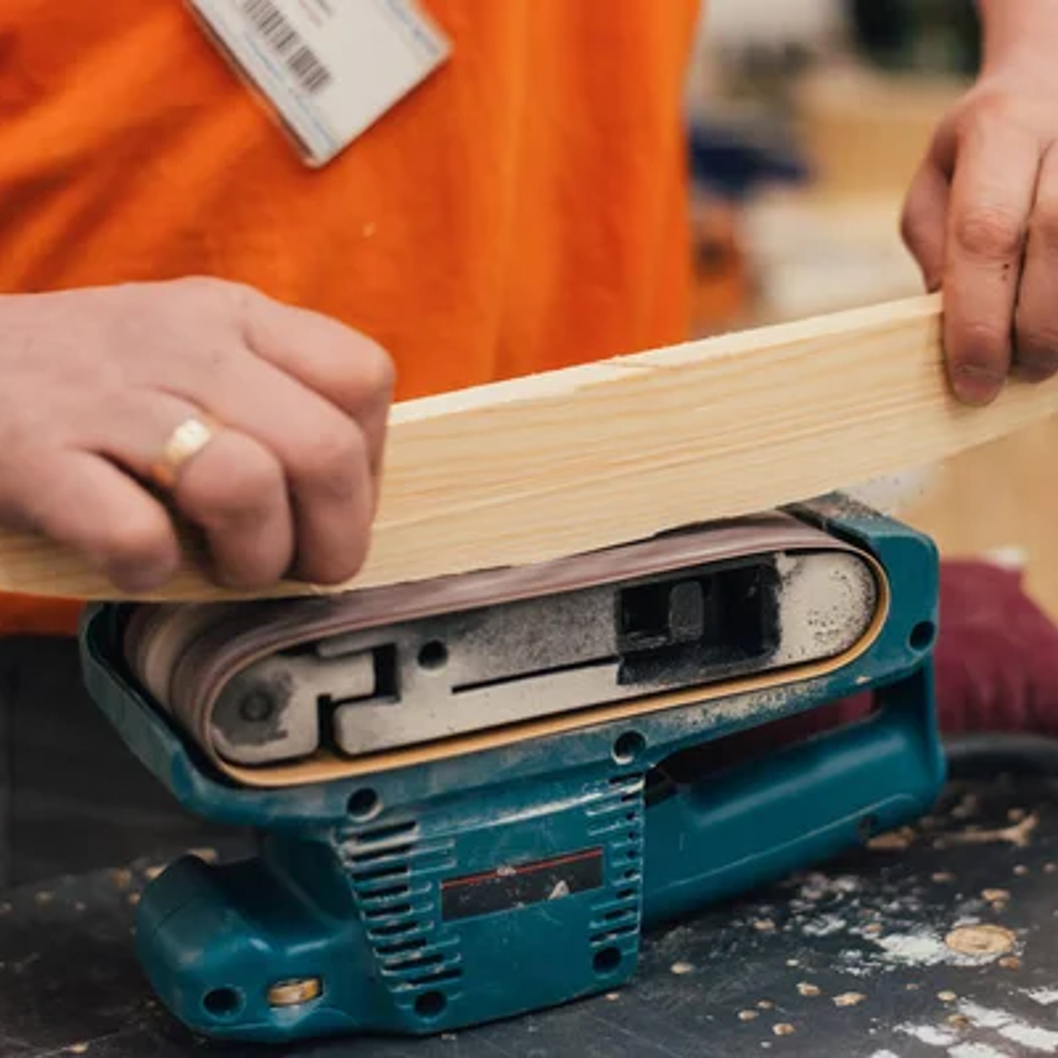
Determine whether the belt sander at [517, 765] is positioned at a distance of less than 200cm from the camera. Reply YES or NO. YES
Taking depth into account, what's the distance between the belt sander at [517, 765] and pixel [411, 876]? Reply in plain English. approx 4.8cm
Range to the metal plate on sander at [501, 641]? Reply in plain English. I'd estimate 87.0cm.
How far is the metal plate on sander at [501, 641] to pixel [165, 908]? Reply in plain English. Just about 14.0cm.
